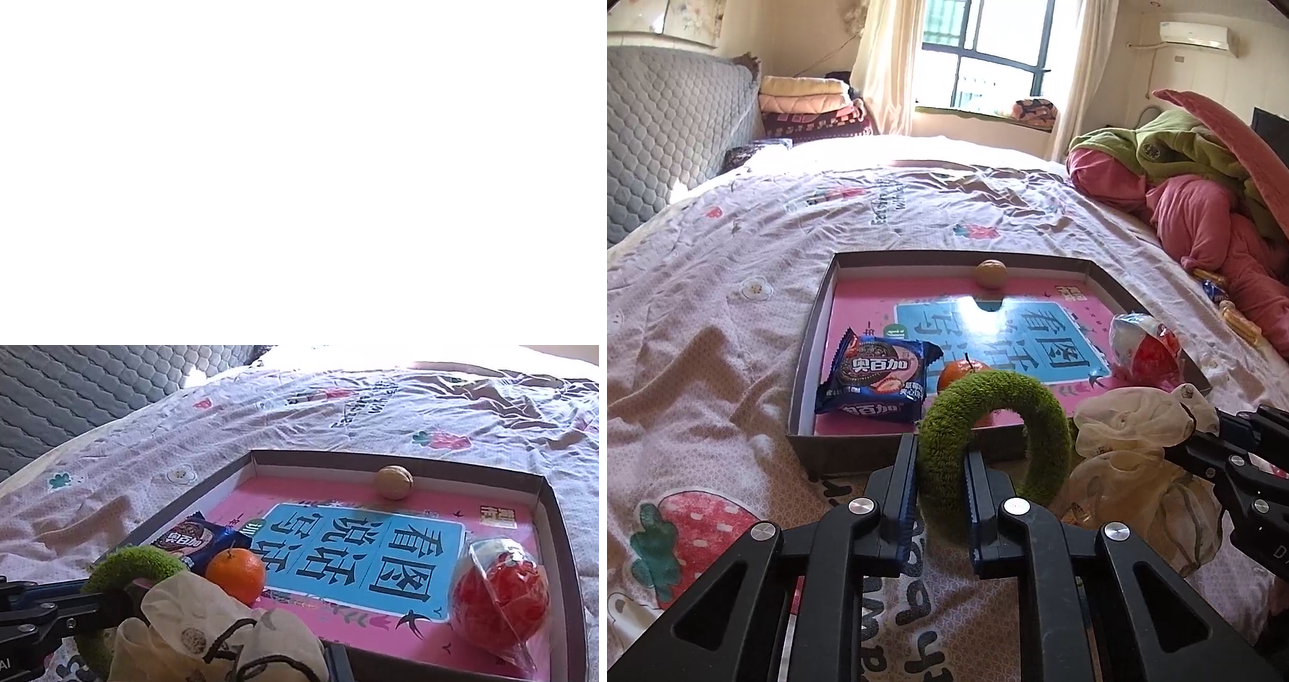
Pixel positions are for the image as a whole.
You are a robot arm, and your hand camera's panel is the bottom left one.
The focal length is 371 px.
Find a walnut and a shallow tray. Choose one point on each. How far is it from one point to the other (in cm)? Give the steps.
Walnut: at (394, 482), depth ≈ 30.7 cm
Shallow tray: at (571, 574), depth ≈ 16.9 cm
Offset across the image ≈ 10.5 cm
Depth offset = 30.7 - 16.9 = 13.8 cm
Total distance = sqrt(offset across the image^2 + depth offset^2) = sqrt(10.5^2 + 13.8^2) = 17.3 cm
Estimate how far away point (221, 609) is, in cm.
12.4
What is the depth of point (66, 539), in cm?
35.3
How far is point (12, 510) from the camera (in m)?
0.396
